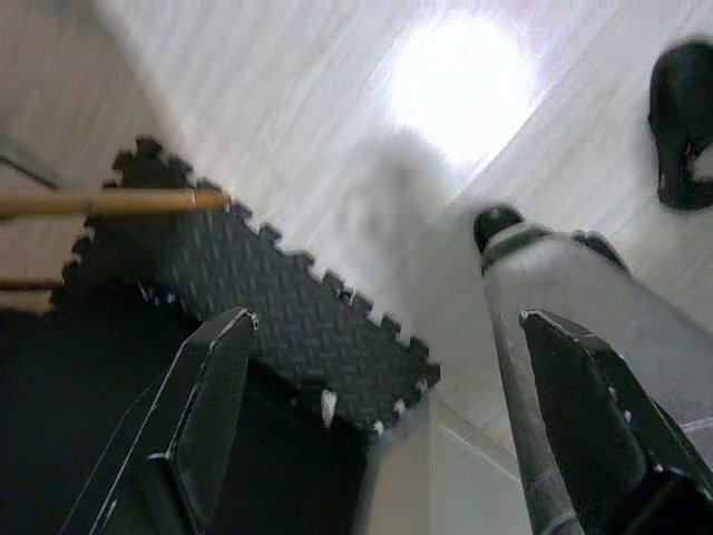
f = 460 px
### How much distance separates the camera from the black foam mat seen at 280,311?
About 73.3 cm.

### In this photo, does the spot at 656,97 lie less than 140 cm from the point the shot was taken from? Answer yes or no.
Yes.

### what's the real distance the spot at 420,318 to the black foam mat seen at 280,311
About 22.4 cm.

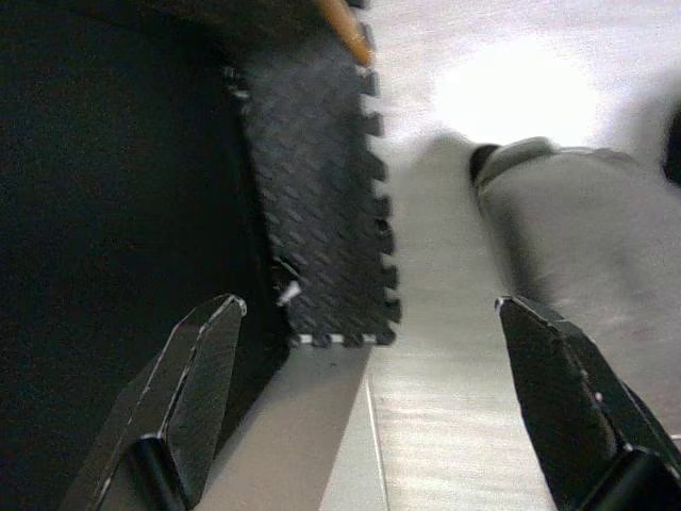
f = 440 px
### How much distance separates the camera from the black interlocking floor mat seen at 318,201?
About 65.3 cm.

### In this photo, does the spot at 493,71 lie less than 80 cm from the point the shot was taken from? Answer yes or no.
Yes.

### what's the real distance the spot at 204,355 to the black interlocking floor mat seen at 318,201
About 57.7 cm.

